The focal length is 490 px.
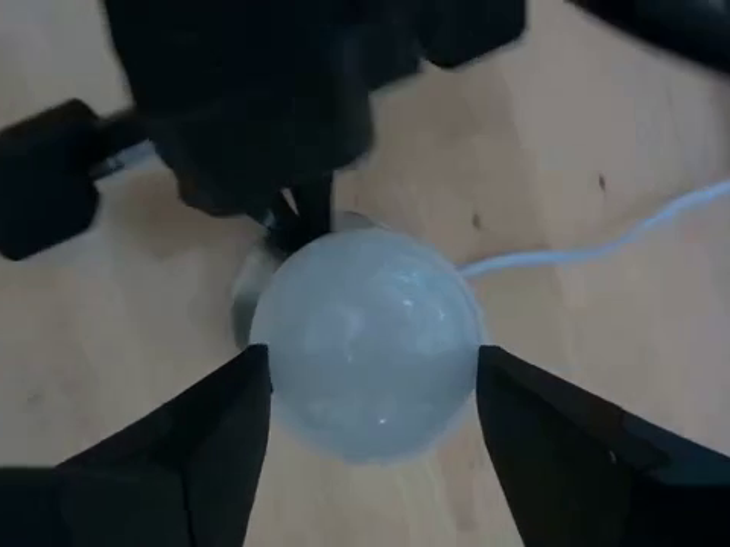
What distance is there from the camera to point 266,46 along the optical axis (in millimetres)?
92

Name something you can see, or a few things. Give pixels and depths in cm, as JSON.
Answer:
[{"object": "bulb", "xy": [364, 342], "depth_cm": 10.8}]

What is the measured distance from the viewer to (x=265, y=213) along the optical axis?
18.3cm

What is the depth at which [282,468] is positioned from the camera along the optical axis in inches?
9.77

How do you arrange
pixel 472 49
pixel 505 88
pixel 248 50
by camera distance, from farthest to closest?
pixel 505 88 → pixel 472 49 → pixel 248 50

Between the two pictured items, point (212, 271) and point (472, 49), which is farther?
point (212, 271)

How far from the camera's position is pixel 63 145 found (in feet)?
0.461

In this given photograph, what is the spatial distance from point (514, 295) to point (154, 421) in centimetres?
22.4

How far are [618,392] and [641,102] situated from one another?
0.154 meters

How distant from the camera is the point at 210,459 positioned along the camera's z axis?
2.54 inches

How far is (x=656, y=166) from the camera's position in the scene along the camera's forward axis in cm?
27.3

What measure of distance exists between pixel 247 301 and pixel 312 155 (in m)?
0.148

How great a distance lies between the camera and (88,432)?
0.765ft

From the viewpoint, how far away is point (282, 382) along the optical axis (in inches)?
4.26

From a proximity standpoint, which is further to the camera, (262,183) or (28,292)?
(28,292)

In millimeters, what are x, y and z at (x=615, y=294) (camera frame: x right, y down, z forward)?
(131, 11, 272)

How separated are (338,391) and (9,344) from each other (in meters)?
0.207

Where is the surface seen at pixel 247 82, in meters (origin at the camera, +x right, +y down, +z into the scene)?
(-0.023, -0.037, 0.093)
